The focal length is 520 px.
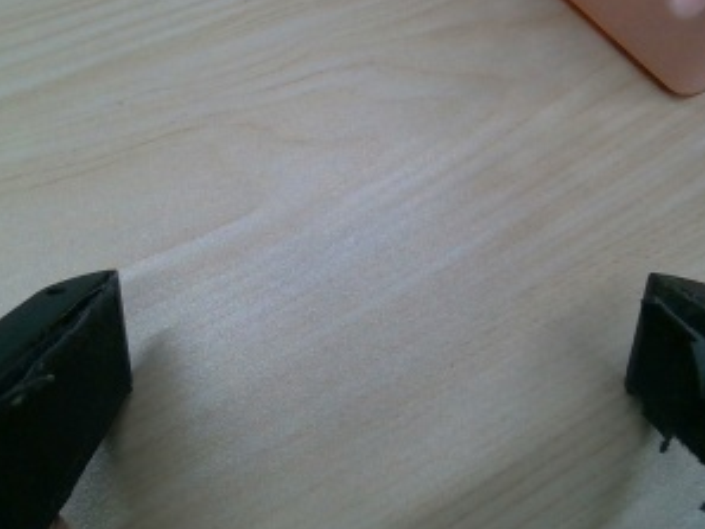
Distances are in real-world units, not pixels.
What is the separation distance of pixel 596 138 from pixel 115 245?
119mm

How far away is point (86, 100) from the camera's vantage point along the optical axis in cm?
13.1

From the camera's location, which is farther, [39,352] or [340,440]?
[340,440]

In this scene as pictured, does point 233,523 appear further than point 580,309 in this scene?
No

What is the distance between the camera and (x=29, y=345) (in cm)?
6.4

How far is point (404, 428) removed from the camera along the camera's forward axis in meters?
0.10

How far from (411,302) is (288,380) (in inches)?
1.20

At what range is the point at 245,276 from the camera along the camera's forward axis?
0.11 metres

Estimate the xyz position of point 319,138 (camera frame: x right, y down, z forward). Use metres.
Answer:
(-0.008, -0.031, 0.128)

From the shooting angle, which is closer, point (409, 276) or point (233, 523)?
point (233, 523)

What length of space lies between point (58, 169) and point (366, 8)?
9.5 cm

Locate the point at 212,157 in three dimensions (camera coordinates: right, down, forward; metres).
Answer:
(-0.034, -0.026, 0.124)

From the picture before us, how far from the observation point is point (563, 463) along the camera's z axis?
0.10 m

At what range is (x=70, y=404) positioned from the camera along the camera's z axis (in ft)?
0.23

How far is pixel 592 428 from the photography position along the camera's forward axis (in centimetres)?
10.0

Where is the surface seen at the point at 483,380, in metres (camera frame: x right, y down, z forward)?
(0.026, 0.023, 0.103)

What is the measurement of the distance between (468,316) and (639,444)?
0.04 m

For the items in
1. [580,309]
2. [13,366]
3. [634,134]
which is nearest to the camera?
[13,366]

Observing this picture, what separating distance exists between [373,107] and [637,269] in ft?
0.24

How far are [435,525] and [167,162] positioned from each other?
9.8cm

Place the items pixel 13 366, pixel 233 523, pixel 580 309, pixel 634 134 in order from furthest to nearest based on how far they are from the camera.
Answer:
pixel 634 134 → pixel 580 309 → pixel 233 523 → pixel 13 366

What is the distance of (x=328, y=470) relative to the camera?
0.09m

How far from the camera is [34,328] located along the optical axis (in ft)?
0.22
